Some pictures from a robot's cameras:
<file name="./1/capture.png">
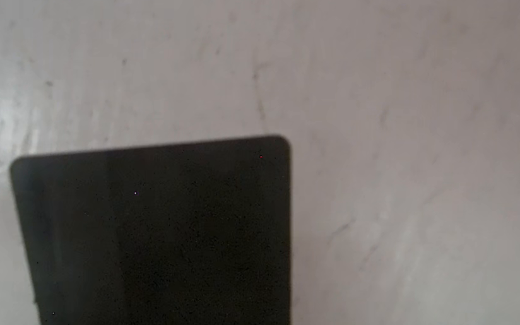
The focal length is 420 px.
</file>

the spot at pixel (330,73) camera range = 7.9 cm
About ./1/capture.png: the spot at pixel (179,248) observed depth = 8.0 cm
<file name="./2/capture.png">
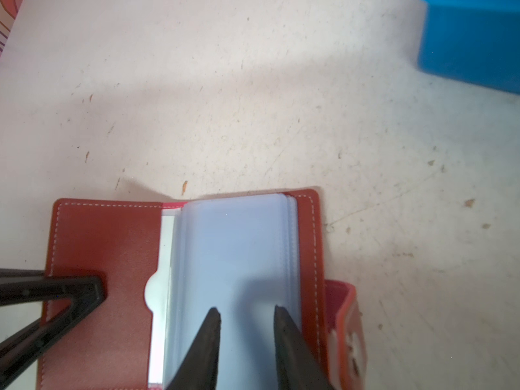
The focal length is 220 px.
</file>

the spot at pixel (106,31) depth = 22.8 cm
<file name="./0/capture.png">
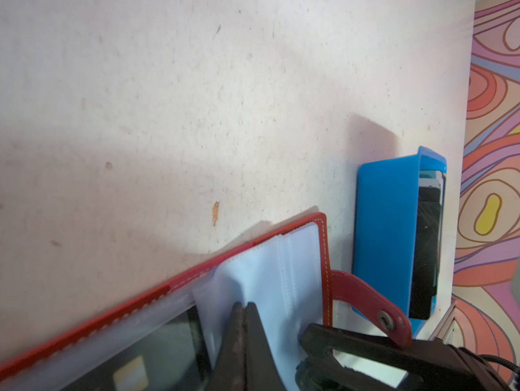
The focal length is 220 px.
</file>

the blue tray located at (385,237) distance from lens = 16.2 cm
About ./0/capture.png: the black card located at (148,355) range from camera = 7.6 cm
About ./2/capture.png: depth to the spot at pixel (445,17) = 8.3 cm
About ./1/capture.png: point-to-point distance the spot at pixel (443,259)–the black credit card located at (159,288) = 5.8 cm
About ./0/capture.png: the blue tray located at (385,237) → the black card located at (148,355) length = 15.6 cm
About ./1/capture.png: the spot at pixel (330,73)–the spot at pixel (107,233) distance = 4.9 cm
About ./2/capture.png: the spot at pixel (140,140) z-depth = 17.0 cm
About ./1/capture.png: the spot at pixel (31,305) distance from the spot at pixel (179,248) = 3.5 cm
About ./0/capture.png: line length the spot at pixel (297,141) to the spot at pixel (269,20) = 5.7 cm
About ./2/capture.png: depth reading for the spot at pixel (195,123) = 15.3 cm
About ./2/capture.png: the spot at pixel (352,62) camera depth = 12.4 cm
